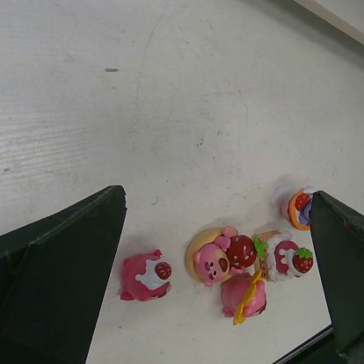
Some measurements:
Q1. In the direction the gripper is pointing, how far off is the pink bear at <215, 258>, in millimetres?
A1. About 50 millimetres.

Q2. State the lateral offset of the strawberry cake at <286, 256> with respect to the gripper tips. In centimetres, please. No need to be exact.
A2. Right 6 centimetres.

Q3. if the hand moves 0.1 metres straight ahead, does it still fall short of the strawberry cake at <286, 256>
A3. No.

